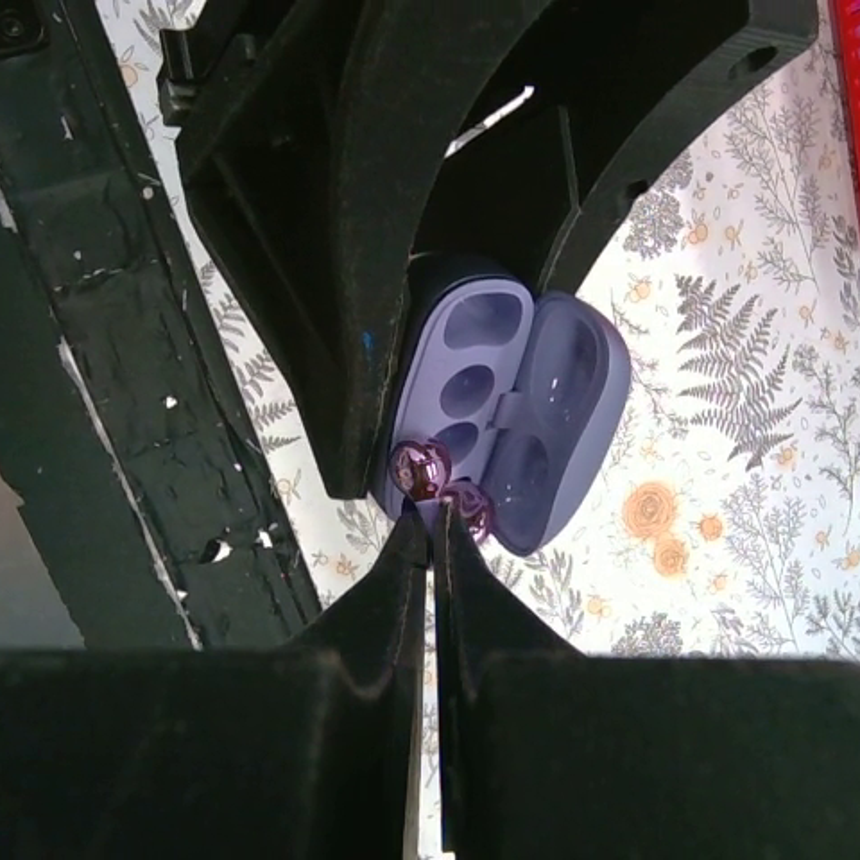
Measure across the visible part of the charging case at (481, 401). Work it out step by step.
Actual span ≈ 4.5 cm
Opposite edges: (403, 378), (610, 441)
Span in pixels = √((610 − 403)² + (441 − 378)²) = 216 px
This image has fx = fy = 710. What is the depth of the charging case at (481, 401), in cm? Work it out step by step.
Distance from the camera = focal length × actual span / span in pixels = 710 × 4.5 / 216 = 14.8 cm
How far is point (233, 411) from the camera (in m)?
0.409
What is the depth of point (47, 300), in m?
0.368
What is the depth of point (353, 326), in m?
0.129
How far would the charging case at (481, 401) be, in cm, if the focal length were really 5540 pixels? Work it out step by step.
Distance from the camera = focal length × actual span / span in pixels = 5540 × 4.5 / 216 = 115.4 cm
